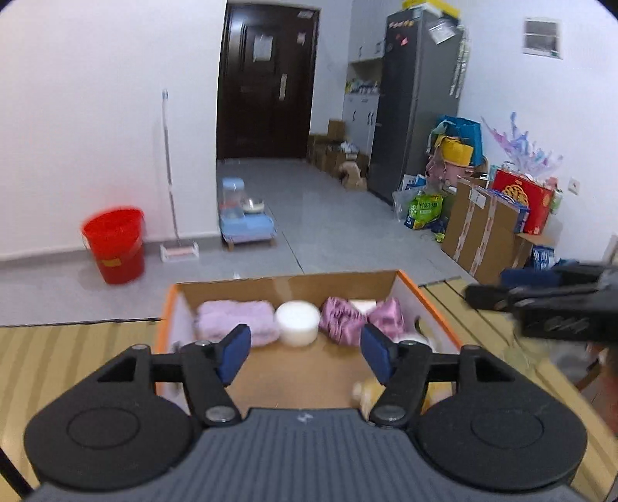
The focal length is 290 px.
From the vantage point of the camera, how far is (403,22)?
1.637 meters

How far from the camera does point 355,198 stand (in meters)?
2.468

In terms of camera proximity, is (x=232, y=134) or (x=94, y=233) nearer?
(x=94, y=233)

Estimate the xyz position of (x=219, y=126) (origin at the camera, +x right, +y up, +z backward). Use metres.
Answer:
(-1.064, 1.629, -3.146)

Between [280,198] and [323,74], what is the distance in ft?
6.783

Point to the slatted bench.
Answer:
(58, 359)

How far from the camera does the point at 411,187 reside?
2046 millimetres

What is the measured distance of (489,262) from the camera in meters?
1.362

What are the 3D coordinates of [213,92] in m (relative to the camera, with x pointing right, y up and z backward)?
(-0.417, 0.753, -1.097)

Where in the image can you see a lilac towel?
(235, 316)

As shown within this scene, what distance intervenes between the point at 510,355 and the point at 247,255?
1324 mm

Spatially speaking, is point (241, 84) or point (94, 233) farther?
point (241, 84)

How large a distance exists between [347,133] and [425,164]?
1.548 metres

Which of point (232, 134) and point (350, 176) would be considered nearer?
point (350, 176)

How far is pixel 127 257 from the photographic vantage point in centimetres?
111.5

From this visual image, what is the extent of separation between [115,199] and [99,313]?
1.860ft

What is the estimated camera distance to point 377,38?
7.817 ft

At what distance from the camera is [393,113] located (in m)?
2.115

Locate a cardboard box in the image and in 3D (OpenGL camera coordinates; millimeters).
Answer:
(293, 284), at (-18, -32, -386)

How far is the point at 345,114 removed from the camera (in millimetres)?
3390
